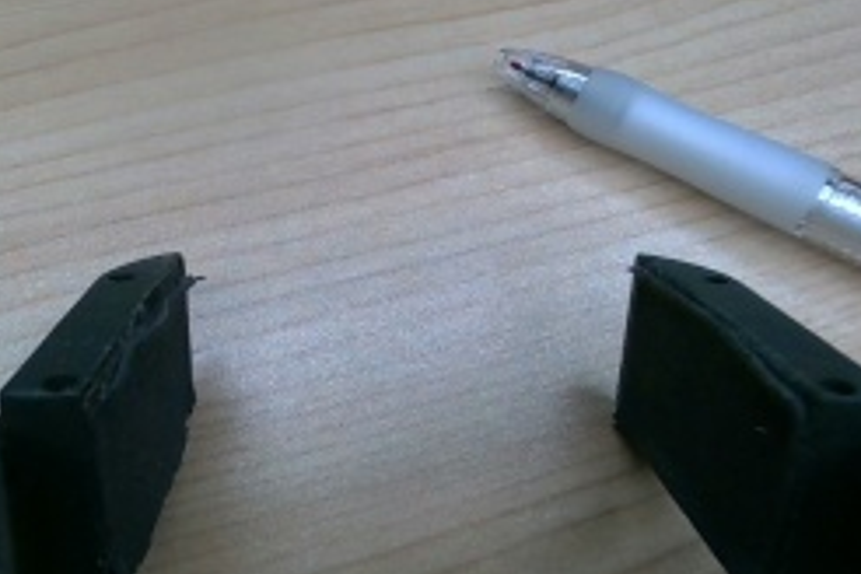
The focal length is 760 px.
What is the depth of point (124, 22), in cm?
14.7
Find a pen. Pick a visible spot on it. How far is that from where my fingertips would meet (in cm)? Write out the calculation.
Where the fingertips would meet: pixel (397, 317), depth: about 11.4 cm
Pen: pixel (778, 194), depth: about 11.7 cm
Ahead = object depth - fingertip depth = 11.7 - 11.4 = 0.3 cm
Right of the fingertips: about 6.0 cm
Down from the fingertips: about -1.9 cm
Straight-line distance = sqrt(ahead^2 + right^2 + down^2) = sqrt(0.3^2 + 6.0^2 + (-1.9)^2) = 6.3 cm
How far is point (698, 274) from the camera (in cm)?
8.7
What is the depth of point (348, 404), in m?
0.11
